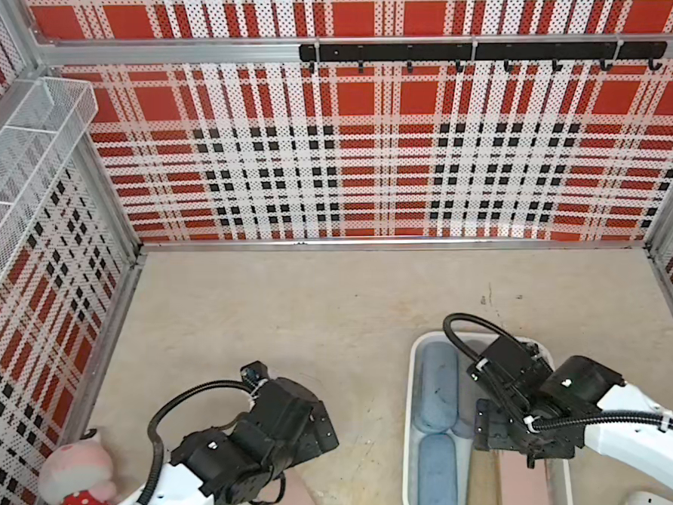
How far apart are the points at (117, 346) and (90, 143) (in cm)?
39.5
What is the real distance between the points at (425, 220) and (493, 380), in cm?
70.5
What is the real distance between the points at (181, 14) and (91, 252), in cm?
50.8
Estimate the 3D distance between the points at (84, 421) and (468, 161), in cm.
88.2
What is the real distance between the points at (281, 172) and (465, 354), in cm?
66.9
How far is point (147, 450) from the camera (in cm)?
93.4
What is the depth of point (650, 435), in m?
0.501
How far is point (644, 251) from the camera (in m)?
1.238
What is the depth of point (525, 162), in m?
1.136
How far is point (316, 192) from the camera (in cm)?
119.4
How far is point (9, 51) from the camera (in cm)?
87.3
